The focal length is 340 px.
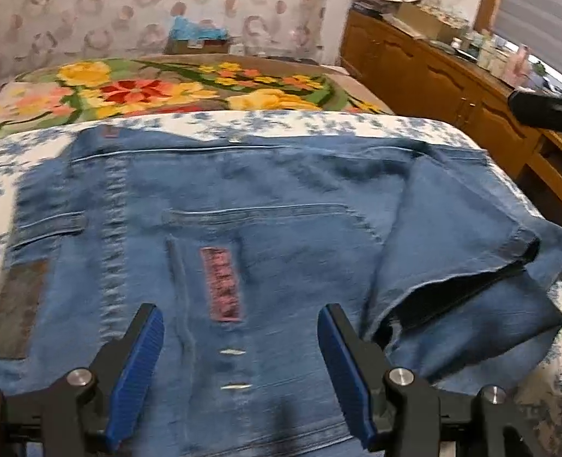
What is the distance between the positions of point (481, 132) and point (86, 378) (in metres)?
1.571

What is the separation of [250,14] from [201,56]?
764mm

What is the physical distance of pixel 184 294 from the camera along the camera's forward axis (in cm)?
16.6

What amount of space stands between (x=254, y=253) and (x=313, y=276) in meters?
0.037

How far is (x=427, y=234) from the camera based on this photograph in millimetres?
219

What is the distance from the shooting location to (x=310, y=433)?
12.7 centimetres

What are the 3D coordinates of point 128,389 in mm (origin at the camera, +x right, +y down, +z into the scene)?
(-38, 42, 72)

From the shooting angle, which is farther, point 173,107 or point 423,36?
point 423,36

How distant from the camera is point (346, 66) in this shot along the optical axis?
208.0 centimetres

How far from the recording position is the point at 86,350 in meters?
0.127

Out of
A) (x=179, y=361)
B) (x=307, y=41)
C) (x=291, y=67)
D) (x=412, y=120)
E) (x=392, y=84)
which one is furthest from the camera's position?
(x=307, y=41)

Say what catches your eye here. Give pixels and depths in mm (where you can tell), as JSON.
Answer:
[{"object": "red label", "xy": [221, 283], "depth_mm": 180}, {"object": "wooden dresser", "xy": [453, 92], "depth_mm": 1343}, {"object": "flowered blanket", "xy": [158, 92], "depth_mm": 944}, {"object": "leg hem", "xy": [463, 256]}]

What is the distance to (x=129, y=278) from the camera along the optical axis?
0.536ft

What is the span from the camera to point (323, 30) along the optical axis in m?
1.941

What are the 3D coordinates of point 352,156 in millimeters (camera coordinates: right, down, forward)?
(62, -62, 281)

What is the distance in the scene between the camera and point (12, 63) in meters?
1.288

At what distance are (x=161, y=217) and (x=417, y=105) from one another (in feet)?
5.647
